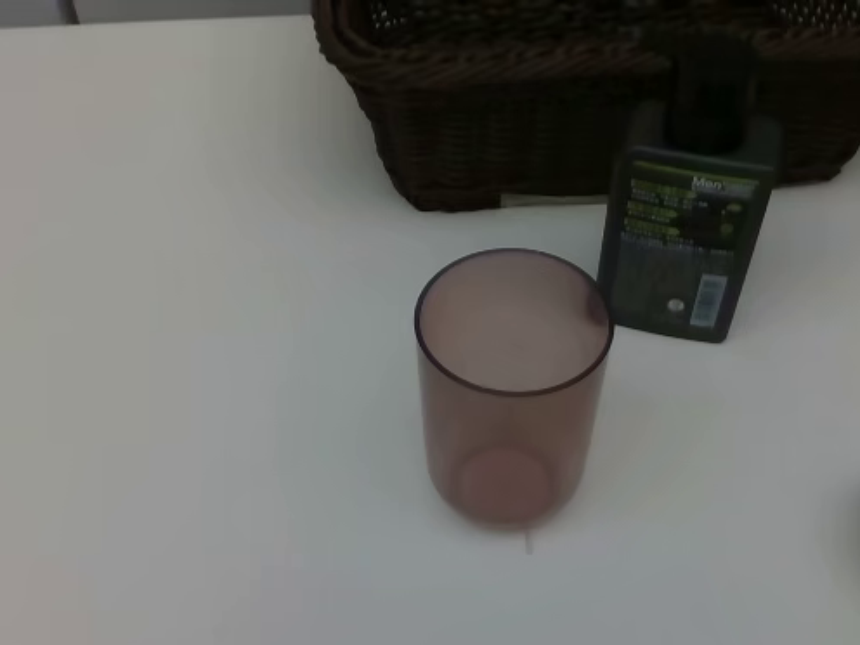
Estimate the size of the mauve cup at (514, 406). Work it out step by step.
True size ≈ 10.8 cm
Opposite edges: (514, 250), (514, 527)
Apparent size = 527 - 250 = 277 px
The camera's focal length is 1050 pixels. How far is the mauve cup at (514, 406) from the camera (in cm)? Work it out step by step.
Distance = focal length × true size / apparent size = 1050 × 10.8 / 277 = 40.9 cm
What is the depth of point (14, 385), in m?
0.452
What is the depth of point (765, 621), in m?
0.401
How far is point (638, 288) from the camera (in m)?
0.466
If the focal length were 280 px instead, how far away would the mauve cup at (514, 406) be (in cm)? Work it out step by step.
Distance = focal length × true size / apparent size = 280 × 10.8 / 277 = 10.9 cm
